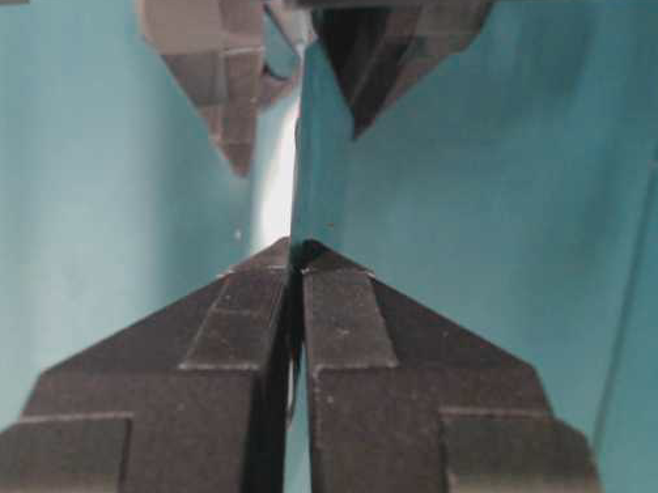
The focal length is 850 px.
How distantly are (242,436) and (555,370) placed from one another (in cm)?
28.9

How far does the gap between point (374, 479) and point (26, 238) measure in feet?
0.868

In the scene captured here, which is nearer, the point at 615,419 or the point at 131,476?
the point at 131,476

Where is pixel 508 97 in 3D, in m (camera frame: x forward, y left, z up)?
(0.307, -0.064, 0.054)

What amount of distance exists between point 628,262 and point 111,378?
0.285 meters

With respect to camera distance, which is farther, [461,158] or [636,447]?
[636,447]

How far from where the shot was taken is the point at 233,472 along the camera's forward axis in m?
0.080

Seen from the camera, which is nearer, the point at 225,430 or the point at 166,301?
the point at 225,430

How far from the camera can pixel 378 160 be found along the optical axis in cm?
31.2

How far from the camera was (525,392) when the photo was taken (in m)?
0.084

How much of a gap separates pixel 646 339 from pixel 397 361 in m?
0.285

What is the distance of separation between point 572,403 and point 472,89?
14.3cm

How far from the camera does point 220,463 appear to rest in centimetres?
8.0

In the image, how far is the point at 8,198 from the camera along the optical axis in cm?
30.7

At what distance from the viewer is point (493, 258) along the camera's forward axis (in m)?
0.331

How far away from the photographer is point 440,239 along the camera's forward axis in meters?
0.326

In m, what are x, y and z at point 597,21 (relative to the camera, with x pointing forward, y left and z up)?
(0.299, -0.094, 0.079)

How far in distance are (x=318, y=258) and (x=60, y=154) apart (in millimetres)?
192

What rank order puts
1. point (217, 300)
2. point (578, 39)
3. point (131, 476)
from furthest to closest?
point (578, 39) > point (217, 300) > point (131, 476)

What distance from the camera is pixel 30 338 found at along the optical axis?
0.330 metres

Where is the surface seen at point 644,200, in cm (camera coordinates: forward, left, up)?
(32.6, -12.0, 1.7)

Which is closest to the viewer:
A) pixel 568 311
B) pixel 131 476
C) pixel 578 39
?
pixel 131 476

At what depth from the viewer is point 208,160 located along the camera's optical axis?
30.7 cm
